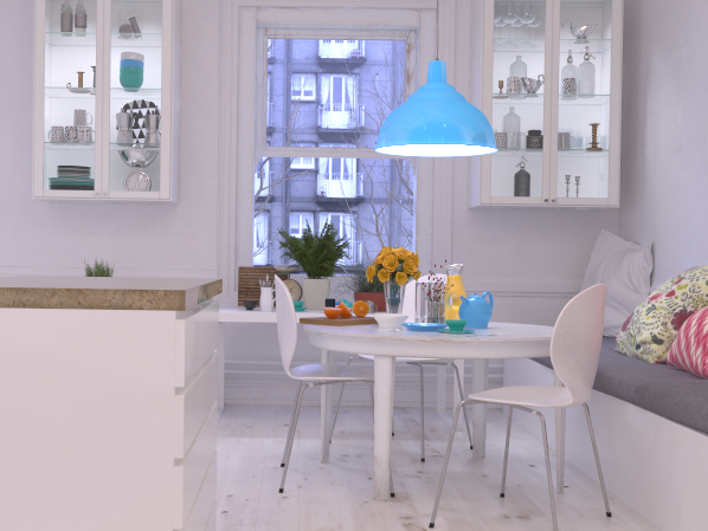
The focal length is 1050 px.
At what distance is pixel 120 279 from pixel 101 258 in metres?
3.51

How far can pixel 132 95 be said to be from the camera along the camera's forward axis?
6.08 m

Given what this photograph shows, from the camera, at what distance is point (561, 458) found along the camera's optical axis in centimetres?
420

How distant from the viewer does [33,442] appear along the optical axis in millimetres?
2244

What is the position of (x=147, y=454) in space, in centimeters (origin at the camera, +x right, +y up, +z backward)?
(-45, -41, -226)

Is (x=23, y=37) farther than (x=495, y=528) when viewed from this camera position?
Yes

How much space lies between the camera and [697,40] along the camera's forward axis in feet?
17.8

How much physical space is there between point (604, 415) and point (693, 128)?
6.11 ft

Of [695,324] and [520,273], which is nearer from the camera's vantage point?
[695,324]

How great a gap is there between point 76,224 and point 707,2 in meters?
3.80

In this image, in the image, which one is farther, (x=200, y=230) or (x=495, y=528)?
(x=200, y=230)

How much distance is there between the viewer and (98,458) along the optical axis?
225 cm

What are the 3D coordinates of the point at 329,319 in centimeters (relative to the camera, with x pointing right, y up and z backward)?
(-10, -23, -445)

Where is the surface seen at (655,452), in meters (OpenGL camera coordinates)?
(1.05, -0.65, -3.74)

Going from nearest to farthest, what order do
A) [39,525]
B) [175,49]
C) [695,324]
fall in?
[39,525] < [695,324] < [175,49]

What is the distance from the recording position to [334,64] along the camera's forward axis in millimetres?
6687

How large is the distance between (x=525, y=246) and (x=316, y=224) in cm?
357

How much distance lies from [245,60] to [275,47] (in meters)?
0.24

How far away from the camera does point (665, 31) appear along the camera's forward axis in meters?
5.89

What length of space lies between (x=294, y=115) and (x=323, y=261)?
1.21 m

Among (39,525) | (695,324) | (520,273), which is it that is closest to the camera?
(39,525)

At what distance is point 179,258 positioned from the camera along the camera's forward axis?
6495mm

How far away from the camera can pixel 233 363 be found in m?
6.45
